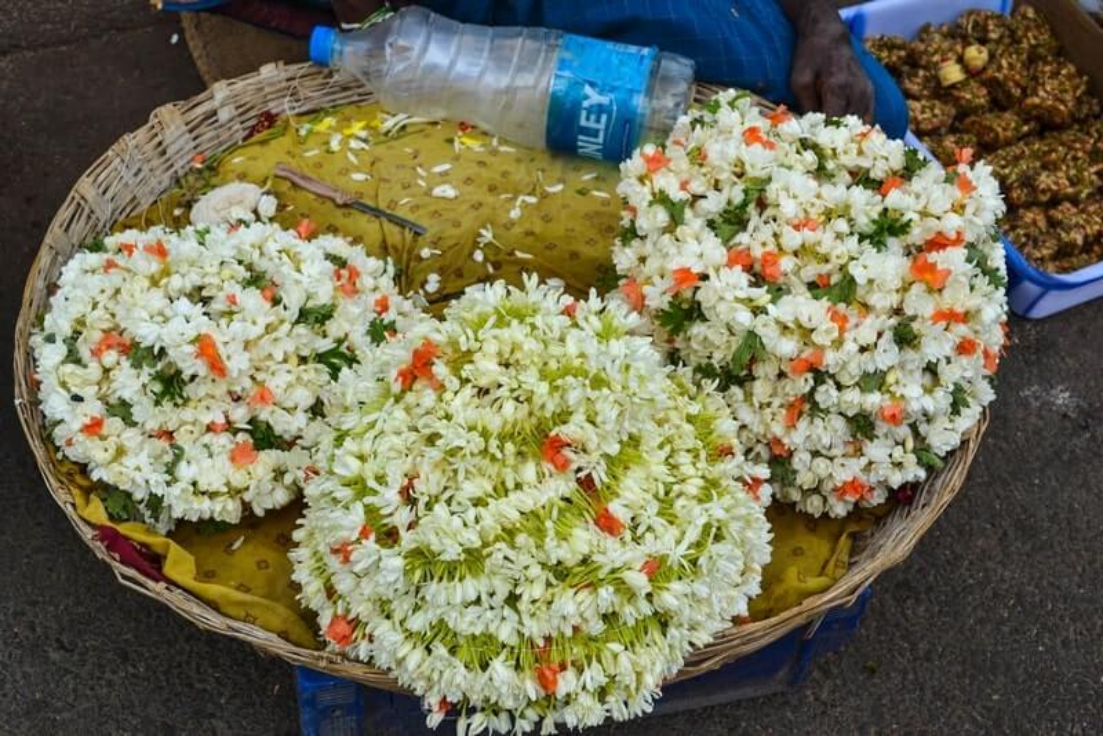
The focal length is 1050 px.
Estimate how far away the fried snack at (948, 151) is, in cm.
397.7
